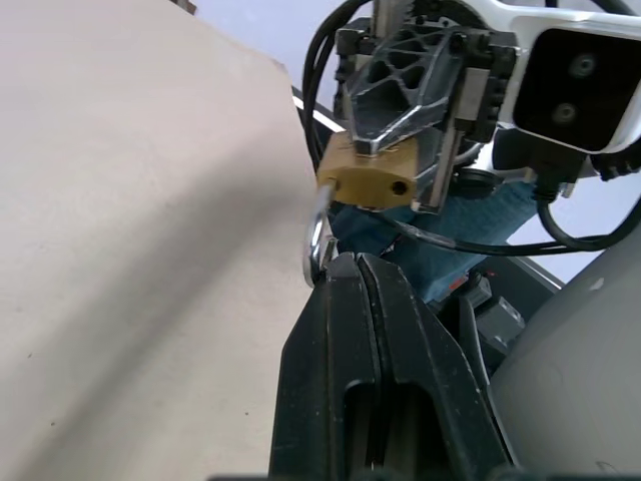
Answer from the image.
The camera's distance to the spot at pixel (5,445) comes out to 158 mm.
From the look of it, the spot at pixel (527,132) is 163 mm from the camera.
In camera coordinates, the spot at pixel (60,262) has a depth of 217 mm.
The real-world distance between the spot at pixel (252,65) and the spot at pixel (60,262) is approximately 437 mm.
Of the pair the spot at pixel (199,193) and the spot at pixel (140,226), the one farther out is the spot at pixel (199,193).
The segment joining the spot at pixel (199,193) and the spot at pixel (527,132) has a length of 242 mm.
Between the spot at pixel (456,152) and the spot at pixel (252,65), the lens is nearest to the spot at pixel (456,152).
